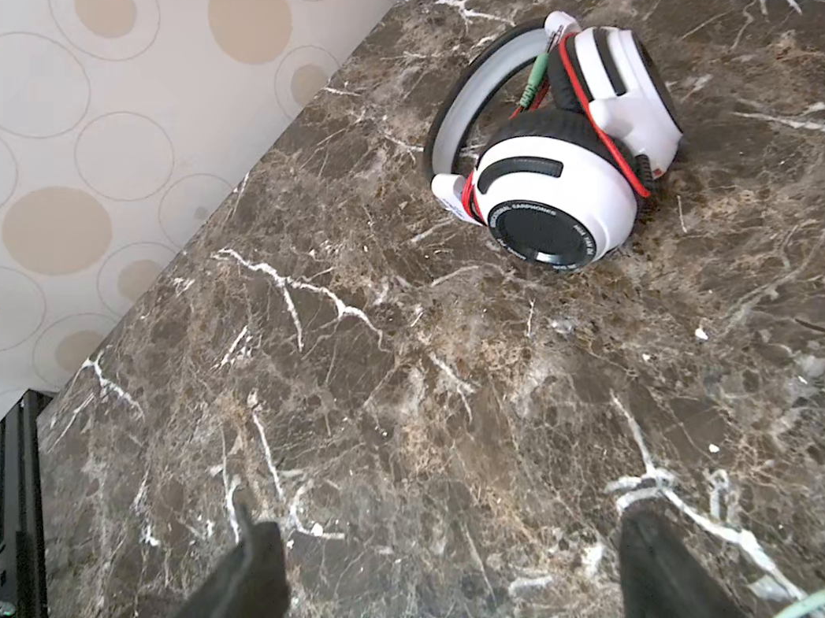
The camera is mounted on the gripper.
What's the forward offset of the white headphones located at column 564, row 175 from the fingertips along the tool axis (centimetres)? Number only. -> 20.3
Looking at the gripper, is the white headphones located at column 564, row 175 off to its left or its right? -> right
